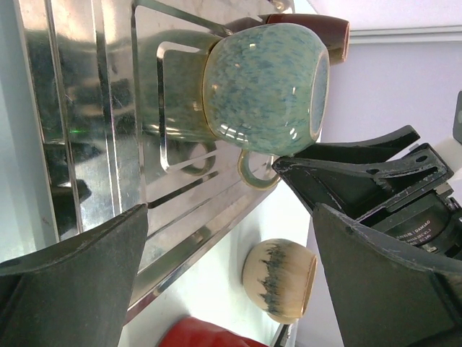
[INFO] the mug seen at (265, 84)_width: 10 cm
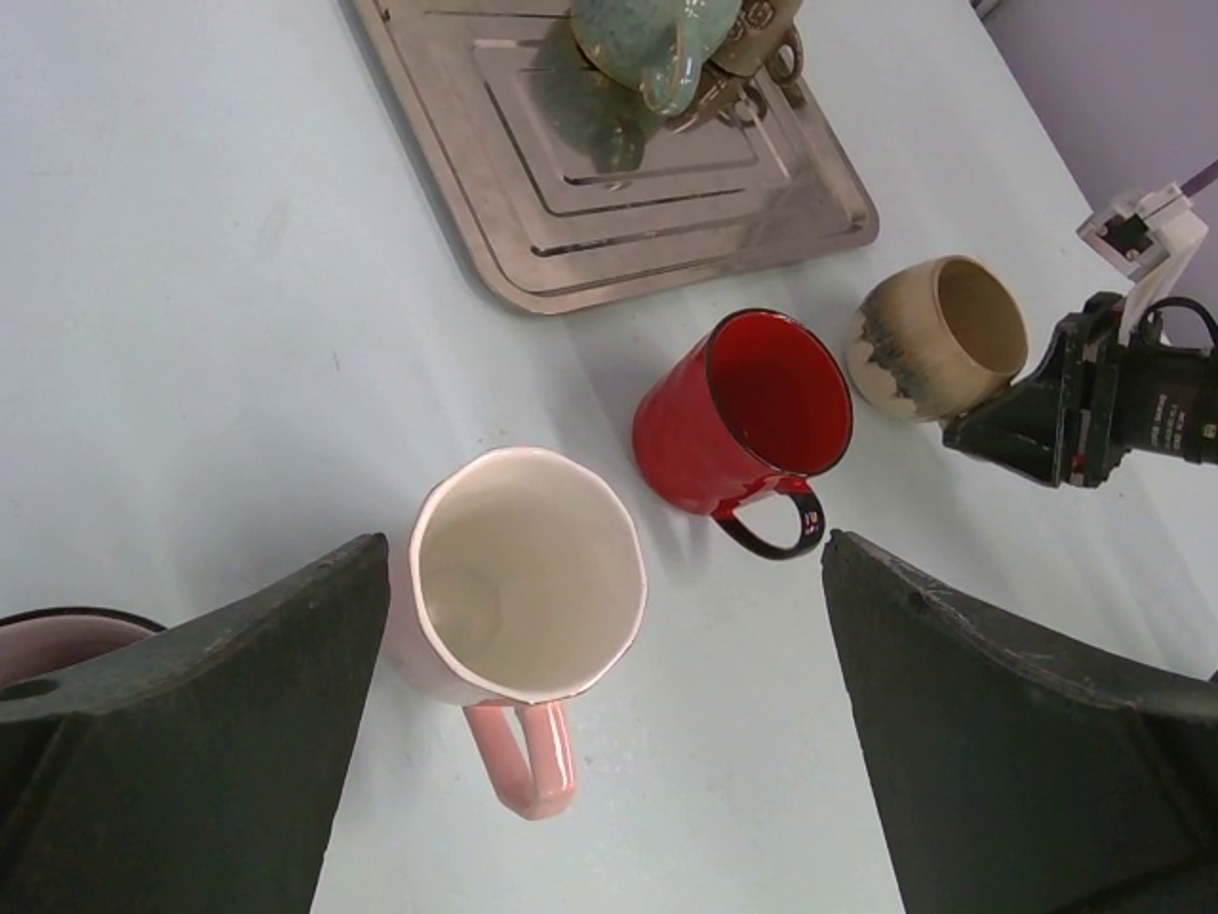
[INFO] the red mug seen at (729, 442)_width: 9 cm
